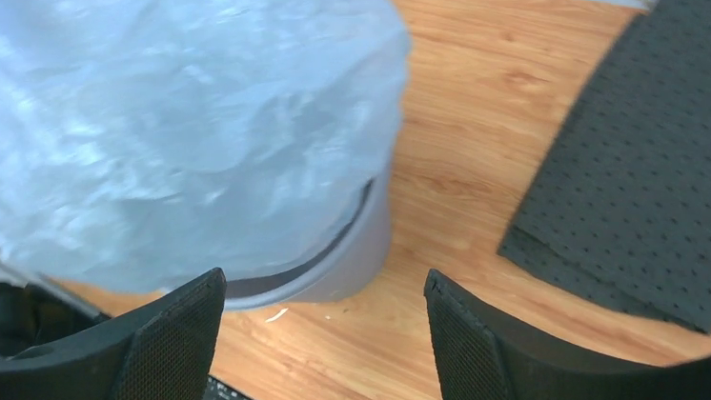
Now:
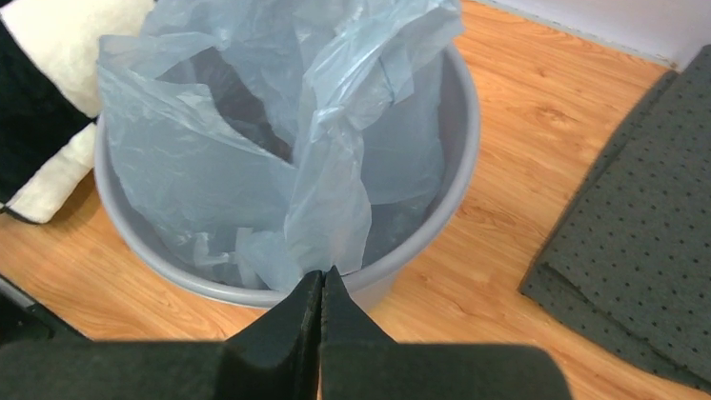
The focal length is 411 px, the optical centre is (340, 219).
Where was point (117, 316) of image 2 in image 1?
hidden
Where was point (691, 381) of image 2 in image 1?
[658, 315]
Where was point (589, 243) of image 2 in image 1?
[557, 201]
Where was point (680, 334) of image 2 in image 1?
[645, 275]
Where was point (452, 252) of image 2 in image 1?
[434, 226]
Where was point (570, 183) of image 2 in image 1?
[541, 144]
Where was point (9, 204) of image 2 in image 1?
hidden
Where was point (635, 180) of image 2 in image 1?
[598, 135]
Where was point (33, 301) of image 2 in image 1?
[98, 312]
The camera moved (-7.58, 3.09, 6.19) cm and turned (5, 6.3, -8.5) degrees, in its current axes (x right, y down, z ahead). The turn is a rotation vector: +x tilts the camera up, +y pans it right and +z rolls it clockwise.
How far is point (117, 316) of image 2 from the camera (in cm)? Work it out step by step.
Same point in image 1: hidden, so can't triangulate
Depth ≈ 49.1 cm
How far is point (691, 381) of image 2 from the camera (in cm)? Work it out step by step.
Same point in image 1: (658, 315)
Lens distortion: small
With the camera's turn undone = (658, 315) rotated by (-5, -6.3, 8.5) degrees = (580, 386)
Disparity in x = 580 - 691 = -111 px
Pixels from centre = 580 - 340 = 240 px
Depth = (focal length * move right - pixels from centre * move ahead) / disparity = (411 * (-7.58) - 240 * 6.19) / (-111) = (-3115.38 - 1485.6) / (-111) = -4600.98 / (-111) = 41.5 cm
